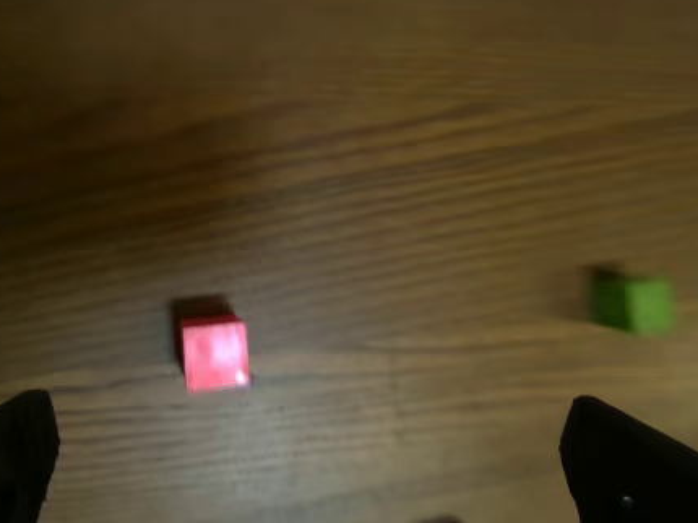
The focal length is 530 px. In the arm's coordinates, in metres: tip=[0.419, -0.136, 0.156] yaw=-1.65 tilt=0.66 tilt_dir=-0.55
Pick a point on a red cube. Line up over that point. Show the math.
Red cube: at (213, 337)
Going straight down, the gripper lands at: (214, 346)
Gap right in the image ≈ -0.001 m
Gap up in the image ≈ 0.004 m
Image right, in the arm's axes = (cos(yaw), sin(yaw)) = (cos(-1.65), sin(-1.65)) = (-0.079, -0.997)
Image up, in the arm's axes = (-sin(yaw), cos(yaw)) = (0.997, -0.079)
Move = gap right × image right + gap up × image up = -0.001 × (-0.079, -0.997) + 0.004 × (0.997, -0.079) = (0.004, 0.001) m
Target = tip + move = (0.419, -0.136) + (0.004, 0.001) = (0.423, -0.135) m
Distance to move = √(0.004² + 0.001²) = 0.004 m
Already lined up (within 0.02 m)? 0.004 < 0.02, so yes
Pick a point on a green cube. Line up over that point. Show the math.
Green cube: at (632, 306)
Going straight down, the gripper lands at: (214, 346)
Gap right in the image ≈ 0.228 m
Gap up in the image ≈ 0.020 m
Image right, in the arm's axes = (cos(yaw), sin(yaw)) = (cos(-1.65), sin(-1.65)) = (-0.079, -0.997)
Image up, in the arm's axes = (-sin(yaw), cos(yaw)) = (0.997, -0.079)
Move = gap right × image right + gap up × image up = 0.228 × (-0.079, -0.997) + 0.020 × (0.997, -0.079) = (0.002, -0.229) m
Target = tip + move = (0.419, -0.136) + (0.002, -0.229) = (0.421, -0.365) m
Distance to move = √(0.002² + (-0.229)²) = 0.229 m
Already lined up (within 0.02 m)? 0.229 ≥ 0.02, so no
